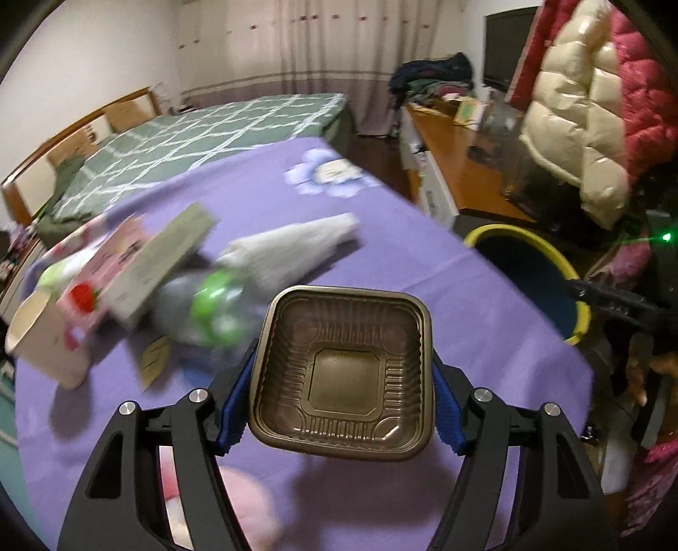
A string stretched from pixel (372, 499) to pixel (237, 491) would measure 8.3 cm.
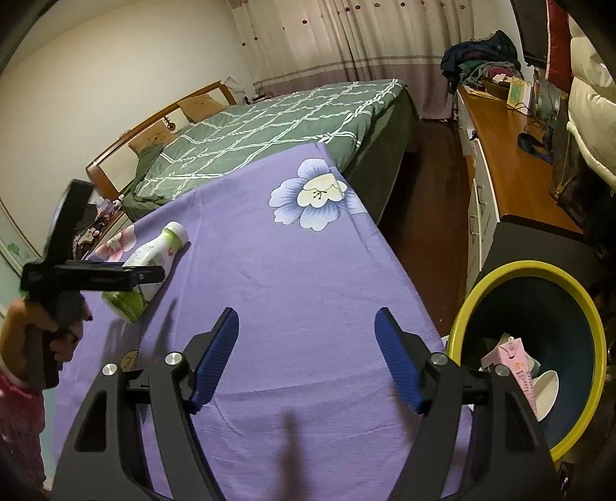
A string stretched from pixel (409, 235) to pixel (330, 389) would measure 117.8 cm.
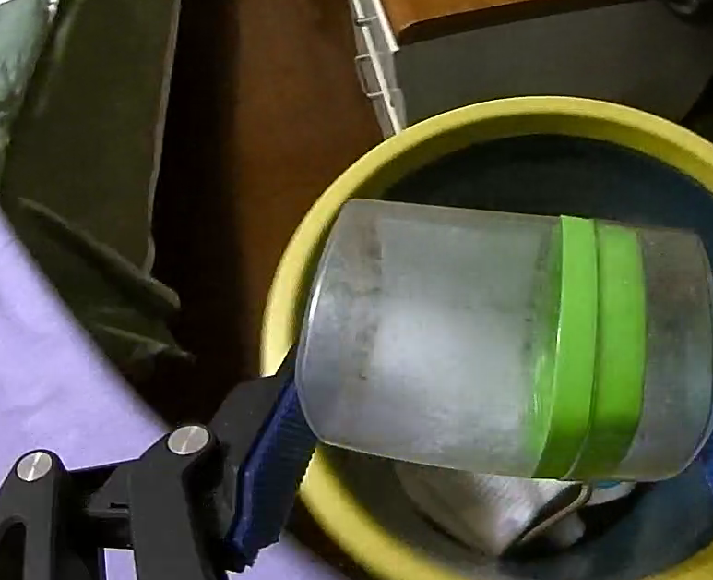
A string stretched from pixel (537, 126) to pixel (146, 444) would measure 21.8 cm.
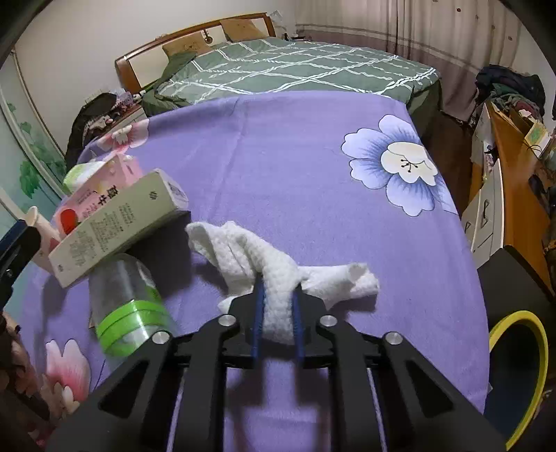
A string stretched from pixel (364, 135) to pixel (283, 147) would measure 9.2 cm.
